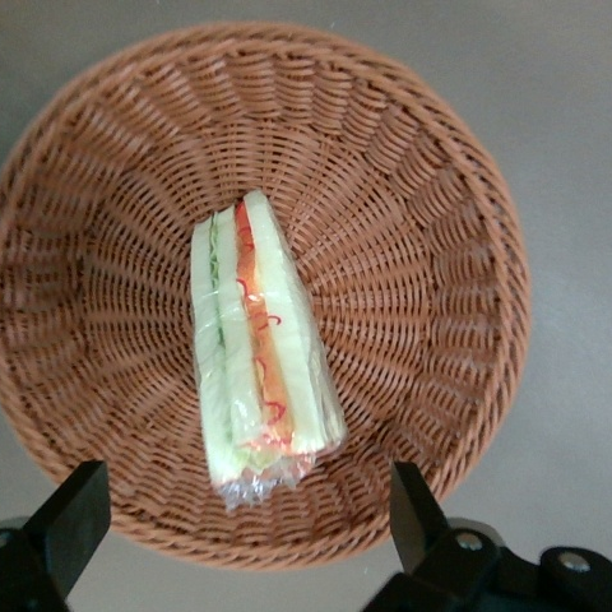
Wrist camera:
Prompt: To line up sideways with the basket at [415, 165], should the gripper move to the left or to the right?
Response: Right

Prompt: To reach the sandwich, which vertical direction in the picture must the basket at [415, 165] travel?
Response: Down

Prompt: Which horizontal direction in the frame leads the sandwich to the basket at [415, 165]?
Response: Right

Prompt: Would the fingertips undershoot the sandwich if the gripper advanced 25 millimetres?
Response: Yes

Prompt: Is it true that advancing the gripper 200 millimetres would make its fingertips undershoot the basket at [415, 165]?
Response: No

